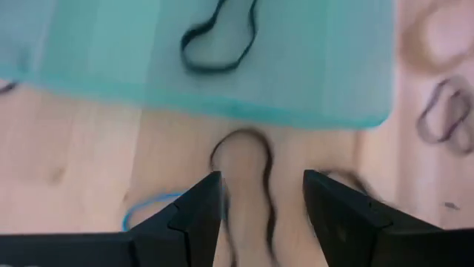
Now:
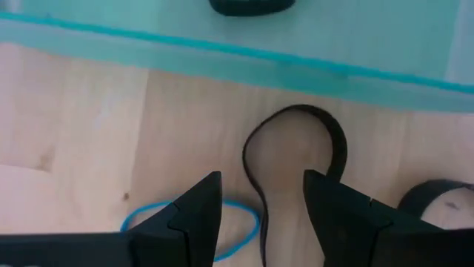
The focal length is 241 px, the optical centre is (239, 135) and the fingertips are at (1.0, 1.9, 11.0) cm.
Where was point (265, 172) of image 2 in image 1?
[225, 173]
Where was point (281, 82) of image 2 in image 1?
[231, 115]
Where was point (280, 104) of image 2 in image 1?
[232, 127]
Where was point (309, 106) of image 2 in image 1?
[251, 128]
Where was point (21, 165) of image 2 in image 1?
[35, 179]
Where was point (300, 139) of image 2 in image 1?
[245, 151]
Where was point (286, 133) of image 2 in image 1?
[237, 146]
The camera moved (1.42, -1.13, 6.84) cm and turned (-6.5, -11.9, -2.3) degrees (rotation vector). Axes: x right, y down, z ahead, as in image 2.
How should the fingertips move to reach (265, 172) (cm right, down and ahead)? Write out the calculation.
Same point in image 1: (225, 173)
Lens distortion: small
Corrected for the turn = (225, 173) rotated by (6.5, 11.9, 2.3) degrees = (274, 146)
Disparity in y = 146 - 172 = -26 px
Pixels from centre = 146 - 135 = 11 px
Depth = (focal length · move down - pixels from centre · move ahead) / disparity = (241 · (-1.13) - 11 · 6.84) / (-26) = (-272.33 - 75.24) / (-26) = -347.57 / (-26) = 13.4 cm
Right of the camera = (x - centre x) · depth / focal length = (265 - 239) · 13.4 / 241 = 1.4 cm
Down from the camera = (y - centre y) · depth / focal length = (172 - 135) · 13.4 / 241 = 2.1 cm
Offset = (right, down, depth) - fingertips = (1.4, 2.1, 13.4) - (1.0, 1.9, 11.0) = (0.4, 0.2, 2.4) cm
Is that point where the fingertips would close? no
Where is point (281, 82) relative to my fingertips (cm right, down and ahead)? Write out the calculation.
Same point in image 1: (231, 115)
Lens distortion: small
Corrected for the turn = (231, 115) rotated by (6.5, 11.9, 2.3) degrees = (283, 87)
Disparity in y = 87 - 82 = 5 px, too small to triangulate
Depth ≈ 12.9 cm
Right of the camera = (x - centre x) · depth / focal length = (281 - 239) · 12.9 / 241 = 2.2 cm
Down from the camera = (y - centre y) · depth / focal length = (82 - 135) · 12.9 / 241 = -2.8 cm
Offset = (right, down, depth) - fingertips = (2.2, -2.8, 12.9) - (1.0, 1.9, 11.0) = (1.2, -4.7, 1.9) cm
Is that point where the fingertips would close? no
